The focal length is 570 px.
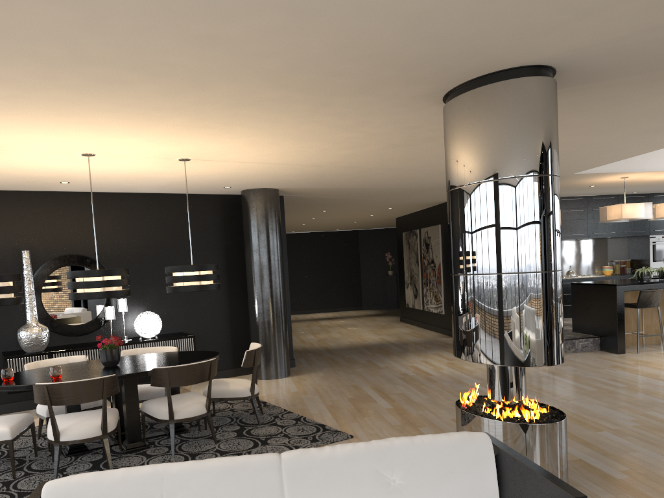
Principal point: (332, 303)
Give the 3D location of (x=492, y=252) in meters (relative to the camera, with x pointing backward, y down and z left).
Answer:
(-3.66, -0.33, -1.03)

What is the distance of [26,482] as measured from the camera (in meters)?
4.55

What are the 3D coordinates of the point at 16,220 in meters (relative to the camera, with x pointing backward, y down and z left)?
(-7.06, -1.03, 3.89)

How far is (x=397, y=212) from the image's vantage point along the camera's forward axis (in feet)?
43.8

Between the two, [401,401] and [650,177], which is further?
[650,177]

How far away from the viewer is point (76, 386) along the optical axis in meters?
4.51

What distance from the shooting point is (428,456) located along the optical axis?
2.53 meters

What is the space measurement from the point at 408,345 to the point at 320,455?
8.43 meters

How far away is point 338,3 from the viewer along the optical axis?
8.19 feet

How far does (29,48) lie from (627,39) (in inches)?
122

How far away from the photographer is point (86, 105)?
12.3ft

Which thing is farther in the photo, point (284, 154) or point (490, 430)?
point (284, 154)

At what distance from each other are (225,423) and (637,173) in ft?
23.7

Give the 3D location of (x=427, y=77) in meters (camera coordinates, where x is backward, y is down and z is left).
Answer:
(-3.58, -1.42, -0.60)

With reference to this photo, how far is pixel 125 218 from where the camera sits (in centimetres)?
775

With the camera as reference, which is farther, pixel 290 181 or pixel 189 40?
pixel 290 181

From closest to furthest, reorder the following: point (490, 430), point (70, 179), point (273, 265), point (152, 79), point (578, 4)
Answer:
point (578, 4) < point (152, 79) < point (490, 430) < point (70, 179) < point (273, 265)

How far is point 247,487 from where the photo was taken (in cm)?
238

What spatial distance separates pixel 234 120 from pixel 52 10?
1988mm

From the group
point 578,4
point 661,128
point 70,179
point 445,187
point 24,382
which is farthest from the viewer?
point 445,187

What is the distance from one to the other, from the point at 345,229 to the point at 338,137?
13995 millimetres

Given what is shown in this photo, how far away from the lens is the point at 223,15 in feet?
8.37

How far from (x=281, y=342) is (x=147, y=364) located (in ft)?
10.2
